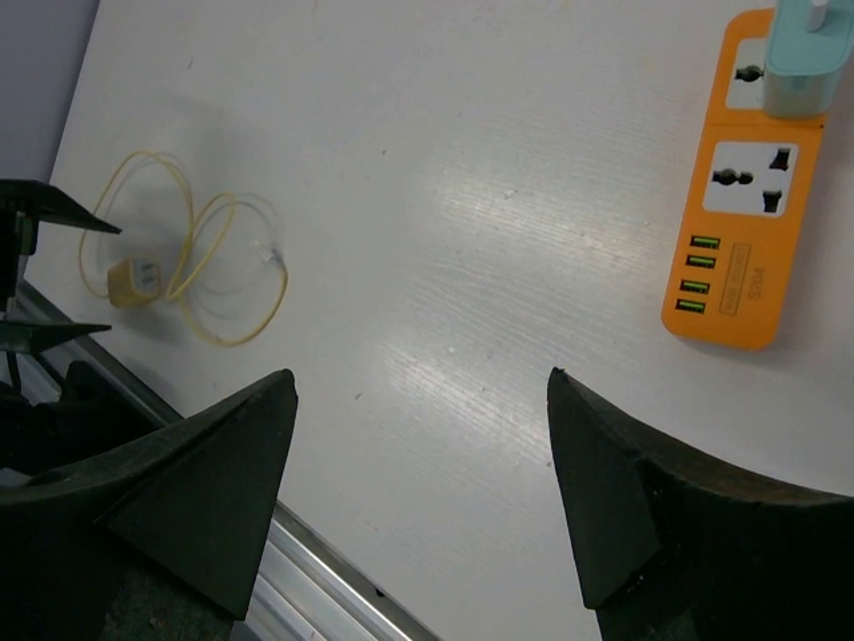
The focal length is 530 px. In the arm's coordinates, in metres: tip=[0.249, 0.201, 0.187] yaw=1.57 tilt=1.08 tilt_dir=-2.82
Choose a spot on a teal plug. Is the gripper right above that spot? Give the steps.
Teal plug: pixel (810, 39)
Spot straight below the gripper: (593, 379)
Error right in the image ≈ 0.108 m
Error up in the image ≈ 0.129 m
Image right, in the arm's axes = (cos(yaw), sin(yaw)) = (cos(1.57), sin(1.57)) = (0.001, 1.000)
Image up, in the arm's axes = (-sin(yaw), cos(yaw)) = (-1.000, 0.001)
Move = error right · image right + error up · image up = 0.108 · (0.001, 1.000) + 0.129 · (-1.000, 0.001) = (-0.129, 0.108) m
New position = tip + move = (0.249, 0.201) + (-0.129, 0.108) = (0.120, 0.309) m
Length of the move = √((-0.129)² + 0.108²) = 0.168 m
Lined up (within 0.02 m)? 0.168 ≥ 0.02, so no
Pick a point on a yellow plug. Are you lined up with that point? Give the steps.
Yellow plug: pixel (131, 279)
Spot straight below the gripper: (593, 379)
Error right in the image ≈ -0.418 m
Error up in the image ≈ 0.094 m
Image right, in the arm's axes = (cos(yaw), sin(yaw)) = (cos(1.57), sin(1.57)) = (0.001, 1.000)
Image up, in the arm's axes = (-sin(yaw), cos(yaw)) = (-1.000, 0.001)
Move = error right · image right + error up · image up = -0.418 · (0.001, 1.000) + 0.094 · (-1.000, 0.001) = (-0.094, -0.418) m
New position = tip + move = (0.249, 0.201) + (-0.094, -0.418) = (0.155, -0.217) m
Length of the move = √((-0.094)² + (-0.418)²) = 0.428 m
Lined up (within 0.02 m)? 0.428 ≥ 0.02, so no
